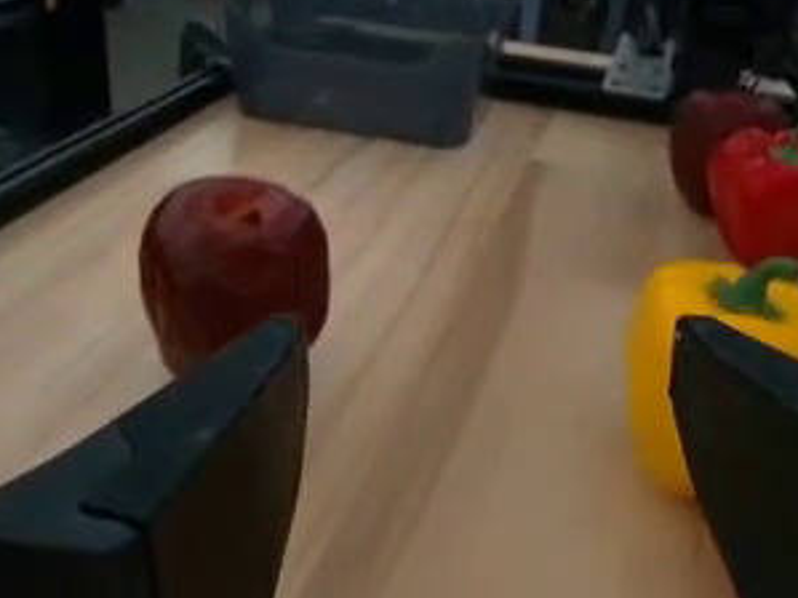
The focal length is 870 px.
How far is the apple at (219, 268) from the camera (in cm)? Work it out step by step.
True size: about 6.9 cm
Edge pixels: (142, 287), (327, 244)
Size in the image = sqrt((327 - 142)^2 + (287 - 244)^2) = 190 px
Distance from the camera = focal length * true size / size in the image = 870 * 6.9 / 190 = 31.6 cm
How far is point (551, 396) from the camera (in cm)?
36.6
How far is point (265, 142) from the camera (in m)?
0.592
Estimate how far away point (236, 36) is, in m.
0.604
